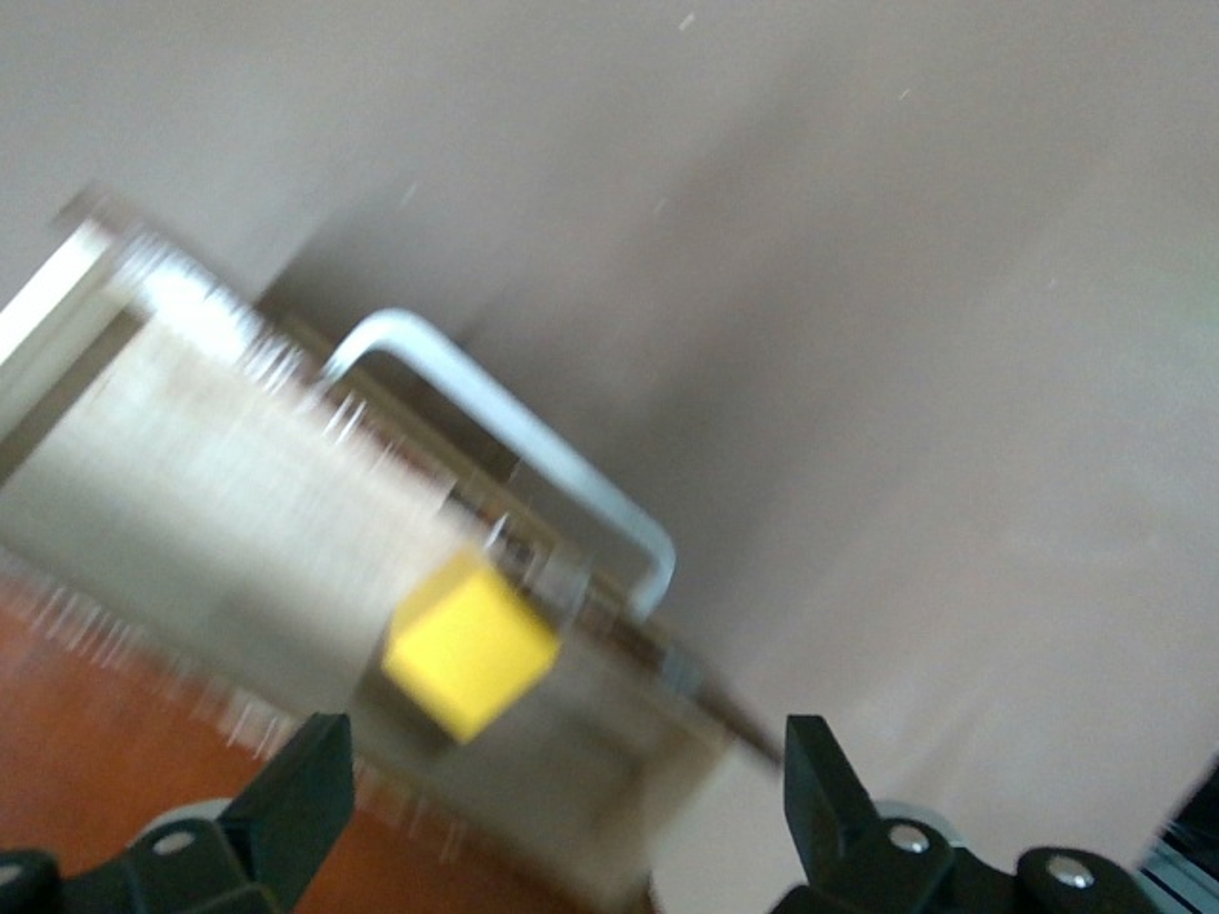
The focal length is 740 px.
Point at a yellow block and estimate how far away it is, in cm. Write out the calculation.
Position in the image: (467, 646)
Edges: (413, 592), (515, 700)
Size in pixels = √((515 - 413)² + (700 - 592)²) = 149 px
Actual size ≈ 6.1 cm
Distance from the camera = focal length · actual size / size in pixels = 740 · 6.1 / 149 = 30.3 cm
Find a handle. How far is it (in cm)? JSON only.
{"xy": [400, 334], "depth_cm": 27.8}
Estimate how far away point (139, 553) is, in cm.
28.6
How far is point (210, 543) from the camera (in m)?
0.29
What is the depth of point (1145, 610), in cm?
59.6
